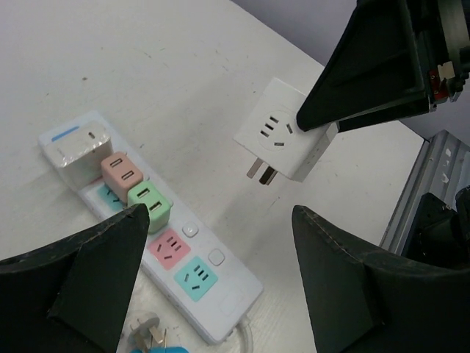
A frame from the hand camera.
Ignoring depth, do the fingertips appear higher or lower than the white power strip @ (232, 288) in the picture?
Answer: higher
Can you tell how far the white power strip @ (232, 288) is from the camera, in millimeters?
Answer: 299
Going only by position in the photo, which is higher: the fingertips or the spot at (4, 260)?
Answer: the fingertips
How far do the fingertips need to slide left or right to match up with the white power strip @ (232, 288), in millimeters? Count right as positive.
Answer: +8
